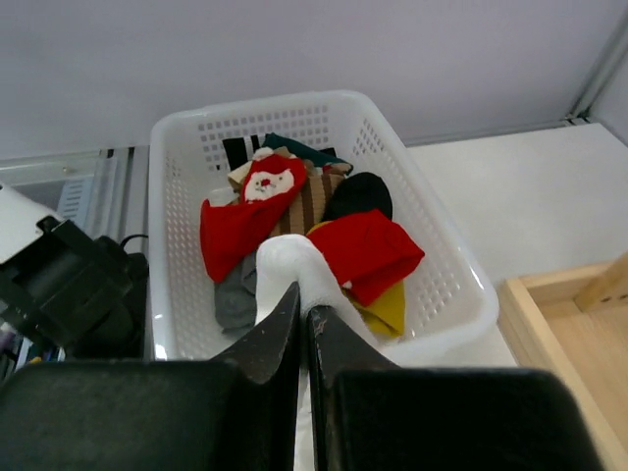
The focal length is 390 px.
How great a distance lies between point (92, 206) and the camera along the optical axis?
0.495 metres

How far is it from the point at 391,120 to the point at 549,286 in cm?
36.8

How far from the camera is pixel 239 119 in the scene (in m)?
0.467

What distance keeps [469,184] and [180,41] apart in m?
0.425

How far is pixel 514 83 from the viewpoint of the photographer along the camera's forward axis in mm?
628

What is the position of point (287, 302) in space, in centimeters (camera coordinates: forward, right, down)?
(12.3, -0.9, 2.0)

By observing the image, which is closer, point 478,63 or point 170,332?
point 170,332

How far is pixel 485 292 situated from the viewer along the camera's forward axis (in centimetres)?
30.6

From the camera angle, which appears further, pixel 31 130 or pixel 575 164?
pixel 575 164

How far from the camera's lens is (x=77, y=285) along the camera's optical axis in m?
0.273

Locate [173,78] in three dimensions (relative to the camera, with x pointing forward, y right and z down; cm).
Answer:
(51.0, -18.8, -21.4)

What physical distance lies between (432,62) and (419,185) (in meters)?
0.290

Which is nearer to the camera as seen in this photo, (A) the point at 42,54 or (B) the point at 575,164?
(A) the point at 42,54

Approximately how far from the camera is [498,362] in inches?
14.85

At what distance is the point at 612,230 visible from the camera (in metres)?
0.487

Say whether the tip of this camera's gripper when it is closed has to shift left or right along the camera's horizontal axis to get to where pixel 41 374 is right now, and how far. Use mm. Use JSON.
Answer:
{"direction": "left", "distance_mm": 20}

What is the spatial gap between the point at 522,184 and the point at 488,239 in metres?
0.126

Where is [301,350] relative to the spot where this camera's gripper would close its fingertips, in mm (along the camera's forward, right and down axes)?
(-43, 0, 11)

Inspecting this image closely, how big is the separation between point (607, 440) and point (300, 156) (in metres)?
0.410

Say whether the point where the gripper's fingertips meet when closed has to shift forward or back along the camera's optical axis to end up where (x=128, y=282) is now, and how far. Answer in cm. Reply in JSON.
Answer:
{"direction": "forward", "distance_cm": 15.7}

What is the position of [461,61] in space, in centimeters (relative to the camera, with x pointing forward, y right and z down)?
(57.7, 22.4, -26.9)

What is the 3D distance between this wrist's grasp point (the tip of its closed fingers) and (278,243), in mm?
25

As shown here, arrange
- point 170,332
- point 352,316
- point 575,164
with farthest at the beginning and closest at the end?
point 575,164
point 170,332
point 352,316

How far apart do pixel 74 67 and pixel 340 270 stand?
420 millimetres

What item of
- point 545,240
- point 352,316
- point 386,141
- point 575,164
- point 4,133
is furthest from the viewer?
point 575,164

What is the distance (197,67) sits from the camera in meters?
0.504

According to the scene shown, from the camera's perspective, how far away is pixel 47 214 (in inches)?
11.06
